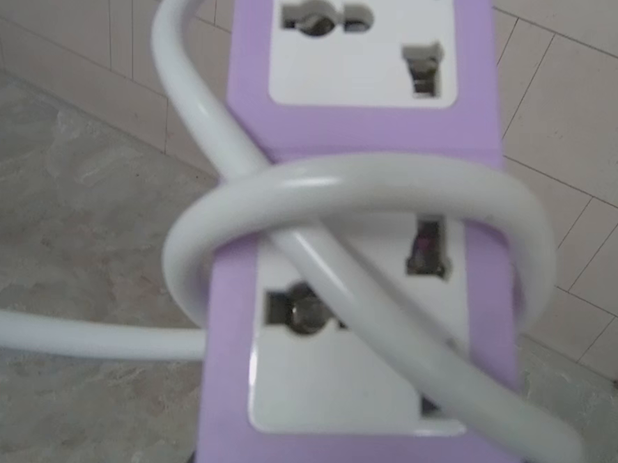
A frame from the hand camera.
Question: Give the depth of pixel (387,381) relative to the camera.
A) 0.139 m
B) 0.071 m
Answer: B) 0.071 m

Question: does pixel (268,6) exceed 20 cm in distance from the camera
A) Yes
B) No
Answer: B) No

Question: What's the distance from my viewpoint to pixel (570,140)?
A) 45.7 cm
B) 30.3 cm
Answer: A) 45.7 cm

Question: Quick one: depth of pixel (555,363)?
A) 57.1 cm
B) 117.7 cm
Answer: A) 57.1 cm

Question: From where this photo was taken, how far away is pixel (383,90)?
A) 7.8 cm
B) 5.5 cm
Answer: A) 7.8 cm

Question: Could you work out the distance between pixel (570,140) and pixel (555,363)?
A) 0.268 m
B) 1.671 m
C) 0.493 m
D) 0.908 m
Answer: A) 0.268 m

